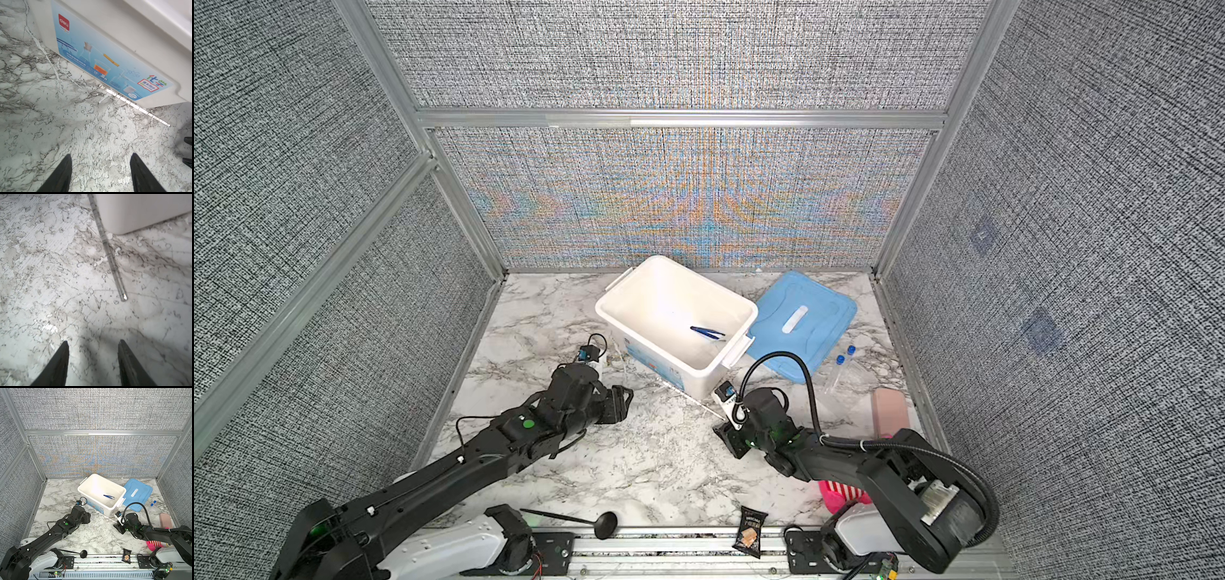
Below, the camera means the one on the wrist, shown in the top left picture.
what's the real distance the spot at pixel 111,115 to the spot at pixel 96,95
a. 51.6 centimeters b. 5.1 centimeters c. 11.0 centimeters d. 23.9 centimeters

b

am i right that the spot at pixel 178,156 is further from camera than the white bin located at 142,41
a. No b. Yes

b

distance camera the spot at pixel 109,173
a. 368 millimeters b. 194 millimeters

b

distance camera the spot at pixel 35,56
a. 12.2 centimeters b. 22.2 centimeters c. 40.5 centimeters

b

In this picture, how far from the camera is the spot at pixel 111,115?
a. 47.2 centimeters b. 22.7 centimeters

b

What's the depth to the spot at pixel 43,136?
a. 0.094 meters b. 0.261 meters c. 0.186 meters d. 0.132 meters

c

